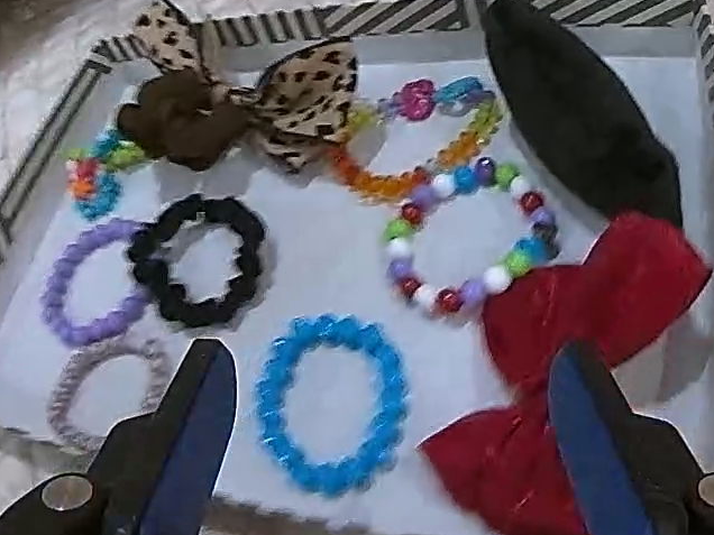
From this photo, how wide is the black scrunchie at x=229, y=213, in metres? Maybe 0.057m.
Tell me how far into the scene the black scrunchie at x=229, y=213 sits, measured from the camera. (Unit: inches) The black scrunchie at x=229, y=213 sits about 11.6in away.
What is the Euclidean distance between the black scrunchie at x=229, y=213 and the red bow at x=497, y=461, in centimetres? Looks like 15.8cm.
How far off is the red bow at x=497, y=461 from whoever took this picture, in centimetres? 19.2cm from the camera.
